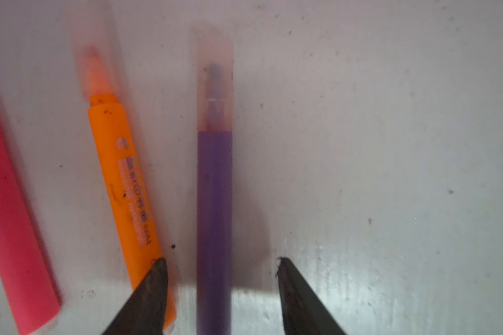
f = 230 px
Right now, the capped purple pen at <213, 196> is 3 cm from the gripper tips.
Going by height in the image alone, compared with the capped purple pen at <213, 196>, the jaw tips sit lower.
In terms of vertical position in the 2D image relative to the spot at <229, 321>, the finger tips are further up.
